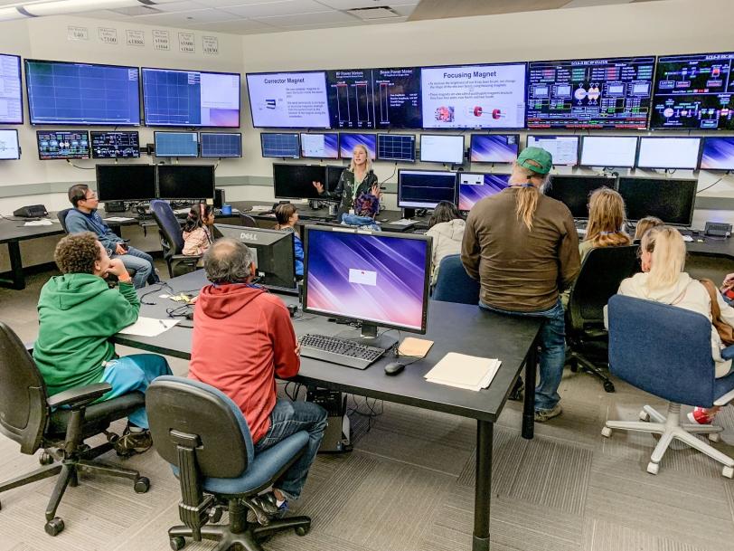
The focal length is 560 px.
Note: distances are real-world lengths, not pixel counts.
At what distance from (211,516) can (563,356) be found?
1711 millimetres

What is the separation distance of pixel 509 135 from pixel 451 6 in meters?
1.18

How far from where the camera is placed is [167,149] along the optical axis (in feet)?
19.4

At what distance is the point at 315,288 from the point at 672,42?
385cm

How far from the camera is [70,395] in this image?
1.96 m

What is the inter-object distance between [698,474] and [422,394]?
1.49 m

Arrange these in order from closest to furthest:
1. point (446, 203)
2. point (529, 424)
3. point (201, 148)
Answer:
point (529, 424) < point (446, 203) < point (201, 148)

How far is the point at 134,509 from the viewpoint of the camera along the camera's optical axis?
220 centimetres

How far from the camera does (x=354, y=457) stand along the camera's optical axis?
8.39 ft

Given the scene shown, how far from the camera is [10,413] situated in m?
2.04

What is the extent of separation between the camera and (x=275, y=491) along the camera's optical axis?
2.03 metres

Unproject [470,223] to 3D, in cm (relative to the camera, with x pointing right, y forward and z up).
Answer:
(47, 255, 24)

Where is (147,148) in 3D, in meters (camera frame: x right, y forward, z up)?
(-2.29, 5.82, 1.32)

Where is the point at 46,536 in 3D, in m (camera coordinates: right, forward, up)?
(-1.19, 2.06, -0.96)

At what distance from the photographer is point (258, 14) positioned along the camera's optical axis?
514cm

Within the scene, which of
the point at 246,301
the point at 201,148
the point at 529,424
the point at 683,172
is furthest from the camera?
the point at 201,148

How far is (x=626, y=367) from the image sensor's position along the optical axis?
2418mm

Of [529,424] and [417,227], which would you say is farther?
[417,227]

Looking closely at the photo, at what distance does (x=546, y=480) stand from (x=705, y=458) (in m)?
0.78

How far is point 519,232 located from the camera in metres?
2.39

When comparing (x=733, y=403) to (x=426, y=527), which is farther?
(x=733, y=403)

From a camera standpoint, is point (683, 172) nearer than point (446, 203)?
No

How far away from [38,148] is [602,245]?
16.2ft
